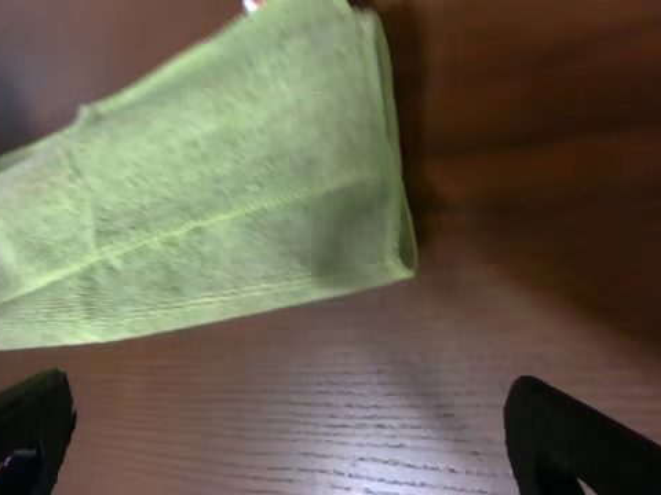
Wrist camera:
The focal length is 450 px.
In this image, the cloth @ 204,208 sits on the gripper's left.
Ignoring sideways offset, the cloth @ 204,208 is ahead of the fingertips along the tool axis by 9.7 cm.
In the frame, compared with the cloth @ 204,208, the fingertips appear lower.
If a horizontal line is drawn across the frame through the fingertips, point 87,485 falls below it.
